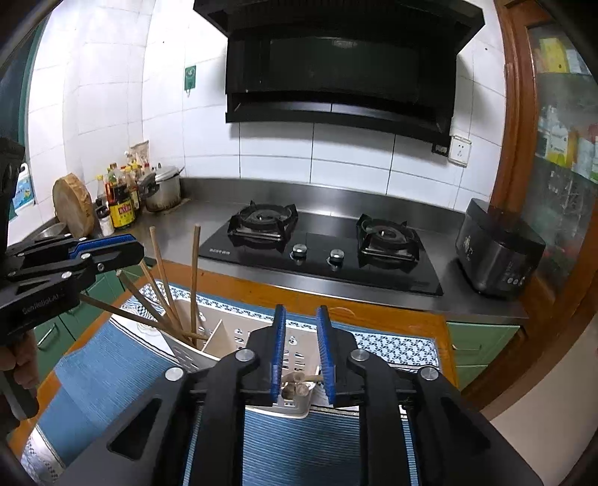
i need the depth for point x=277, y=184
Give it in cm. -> 95.9
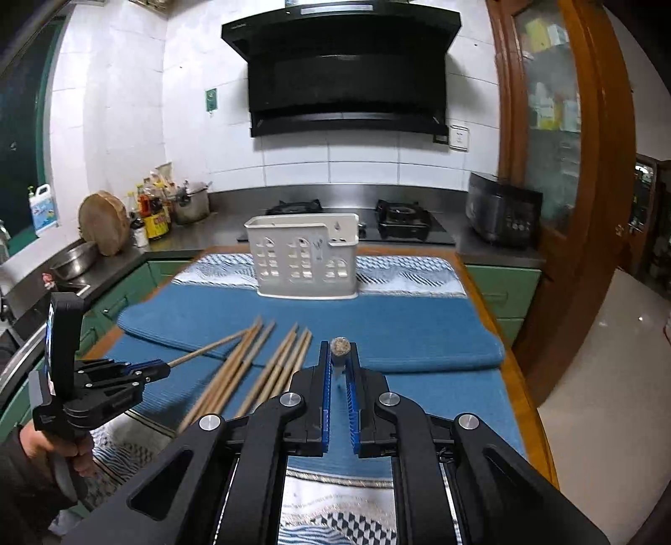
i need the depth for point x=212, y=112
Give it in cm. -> 101.3
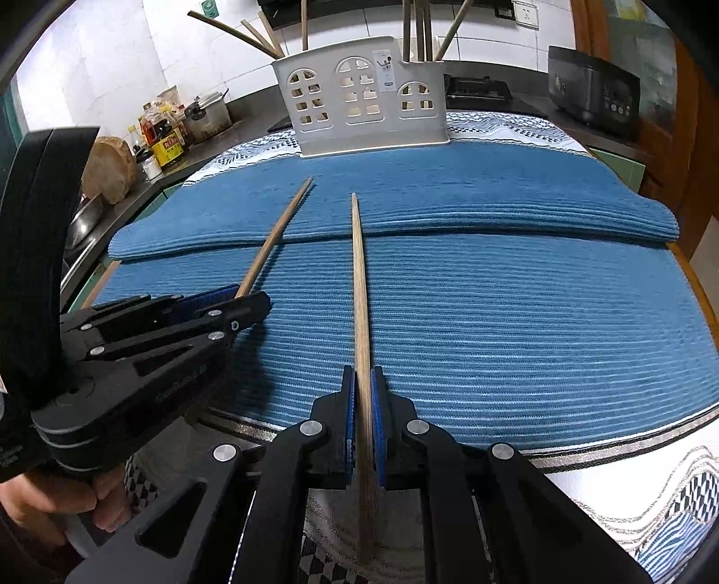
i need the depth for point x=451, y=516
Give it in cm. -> 4.5
